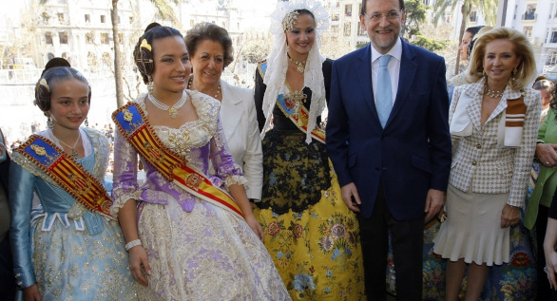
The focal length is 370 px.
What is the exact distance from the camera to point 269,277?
59.3 inches

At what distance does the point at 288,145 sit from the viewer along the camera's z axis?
2167mm

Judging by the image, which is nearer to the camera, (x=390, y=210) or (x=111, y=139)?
(x=390, y=210)

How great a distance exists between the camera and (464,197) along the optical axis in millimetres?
2045

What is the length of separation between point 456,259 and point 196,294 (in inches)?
58.8

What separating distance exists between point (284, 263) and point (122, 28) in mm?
12141

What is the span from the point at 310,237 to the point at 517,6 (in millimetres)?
20218

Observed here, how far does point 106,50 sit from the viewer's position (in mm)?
14304

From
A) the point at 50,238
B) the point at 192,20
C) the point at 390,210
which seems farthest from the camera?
the point at 192,20

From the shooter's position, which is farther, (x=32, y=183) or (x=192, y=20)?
(x=192, y=20)

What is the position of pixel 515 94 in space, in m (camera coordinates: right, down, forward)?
(1.23, -0.29, 1.92)

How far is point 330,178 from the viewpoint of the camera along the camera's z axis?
2113 mm

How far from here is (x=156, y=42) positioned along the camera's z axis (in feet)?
5.02

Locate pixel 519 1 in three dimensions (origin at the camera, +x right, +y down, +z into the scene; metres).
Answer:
(11.33, -7.01, 17.31)

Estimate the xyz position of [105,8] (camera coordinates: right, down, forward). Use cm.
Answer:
(-518, -426, 1111)

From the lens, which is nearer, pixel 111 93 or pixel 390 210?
pixel 390 210

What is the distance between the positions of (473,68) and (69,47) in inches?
597

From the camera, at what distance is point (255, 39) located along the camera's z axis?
41.8 feet

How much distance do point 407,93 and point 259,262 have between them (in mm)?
1053

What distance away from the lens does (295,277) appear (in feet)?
6.73

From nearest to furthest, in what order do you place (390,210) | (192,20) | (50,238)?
1. (50,238)
2. (390,210)
3. (192,20)

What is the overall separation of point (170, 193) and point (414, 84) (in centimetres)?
126

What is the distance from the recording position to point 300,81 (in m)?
2.25
